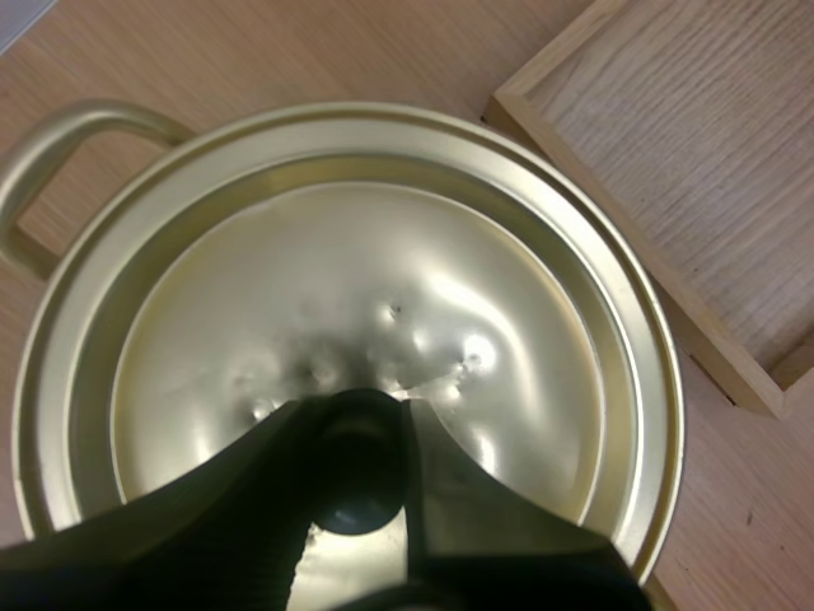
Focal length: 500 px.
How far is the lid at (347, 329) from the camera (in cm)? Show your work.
Actual size ≈ 16.8 cm
Edge pixels: (42, 307), (673, 353)
Size in pixels = √((673 - 42)² + (353 - 307)²) = 633 px
Depth = focal length · actual size / size in pixels = 500 · 16.8 / 633 = 13.3 cm
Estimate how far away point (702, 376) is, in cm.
20.5
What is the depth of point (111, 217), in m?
0.129
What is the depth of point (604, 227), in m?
0.134
